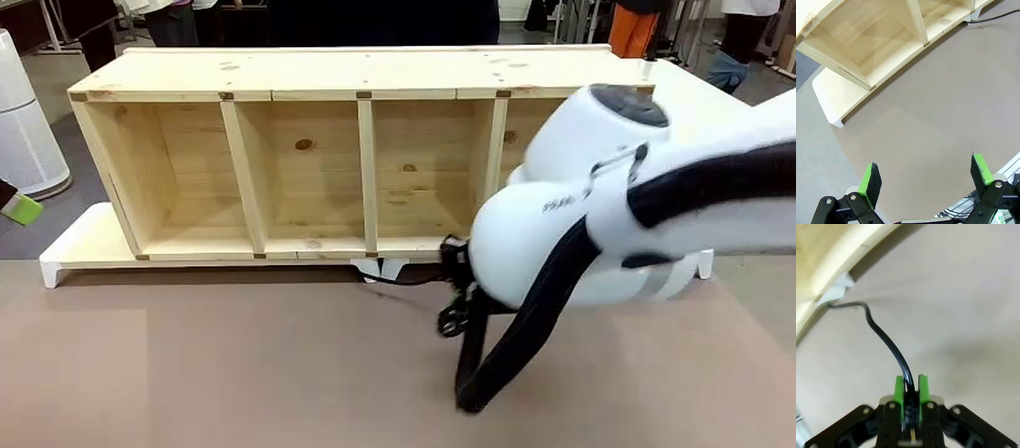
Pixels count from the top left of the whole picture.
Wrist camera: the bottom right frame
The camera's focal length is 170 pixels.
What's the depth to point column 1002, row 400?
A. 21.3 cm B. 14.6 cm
A
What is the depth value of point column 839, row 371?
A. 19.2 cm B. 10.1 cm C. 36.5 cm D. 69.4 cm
C
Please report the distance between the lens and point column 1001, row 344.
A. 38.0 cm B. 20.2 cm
B
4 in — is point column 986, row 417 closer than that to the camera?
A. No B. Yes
A
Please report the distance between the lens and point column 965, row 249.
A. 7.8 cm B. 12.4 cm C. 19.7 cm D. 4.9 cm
C
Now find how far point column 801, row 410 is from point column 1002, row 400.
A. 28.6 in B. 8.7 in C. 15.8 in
A
